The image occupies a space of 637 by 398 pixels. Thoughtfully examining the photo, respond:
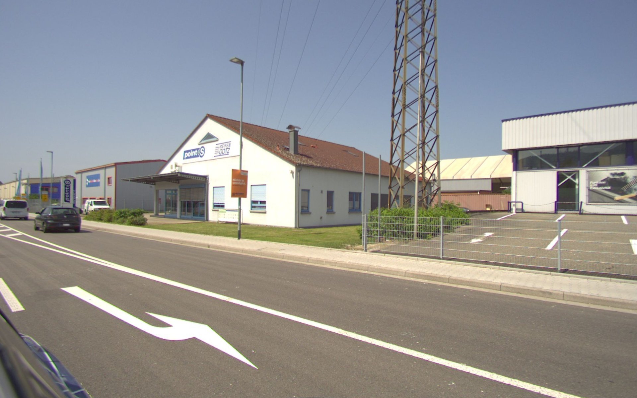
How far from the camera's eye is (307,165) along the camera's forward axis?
2117cm

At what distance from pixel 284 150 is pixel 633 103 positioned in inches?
834

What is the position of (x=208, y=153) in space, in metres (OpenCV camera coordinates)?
(-8.77, -3.60, 27.57)

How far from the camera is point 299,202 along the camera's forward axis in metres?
21.0

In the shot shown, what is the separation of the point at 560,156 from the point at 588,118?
5.19m

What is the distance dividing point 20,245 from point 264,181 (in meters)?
13.1

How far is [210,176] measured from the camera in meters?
27.4

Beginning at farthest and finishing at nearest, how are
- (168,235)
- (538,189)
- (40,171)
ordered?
(40,171) → (538,189) → (168,235)

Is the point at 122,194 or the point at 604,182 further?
the point at 122,194

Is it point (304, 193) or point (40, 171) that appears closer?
point (304, 193)

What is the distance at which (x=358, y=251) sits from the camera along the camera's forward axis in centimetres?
1120

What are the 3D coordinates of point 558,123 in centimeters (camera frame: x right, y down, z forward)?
(1595, -473, 2158)

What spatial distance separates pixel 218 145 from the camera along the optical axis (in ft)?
87.3

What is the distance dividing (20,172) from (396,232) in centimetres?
7668

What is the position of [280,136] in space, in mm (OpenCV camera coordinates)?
(-3097, -5687, 31305)

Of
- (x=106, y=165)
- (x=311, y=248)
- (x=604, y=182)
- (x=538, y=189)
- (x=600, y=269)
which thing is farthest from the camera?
(x=106, y=165)

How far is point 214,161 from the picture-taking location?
27.0 metres

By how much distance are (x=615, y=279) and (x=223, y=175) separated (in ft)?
77.8

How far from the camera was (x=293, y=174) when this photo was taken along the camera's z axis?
2079 centimetres

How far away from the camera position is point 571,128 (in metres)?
21.1

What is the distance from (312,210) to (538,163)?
17.9 m

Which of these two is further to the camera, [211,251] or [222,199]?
[222,199]

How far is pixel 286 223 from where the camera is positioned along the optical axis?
21.1 meters
